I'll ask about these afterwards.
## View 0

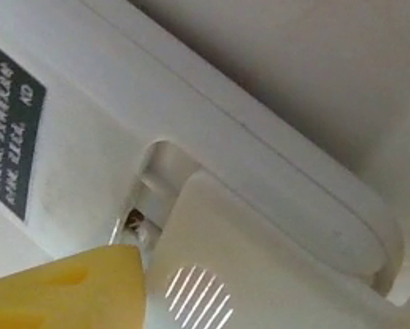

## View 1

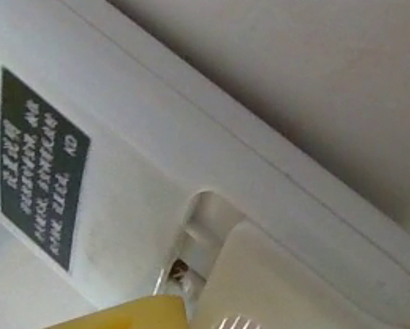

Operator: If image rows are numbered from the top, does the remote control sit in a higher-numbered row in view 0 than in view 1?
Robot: no
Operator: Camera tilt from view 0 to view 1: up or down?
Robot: up
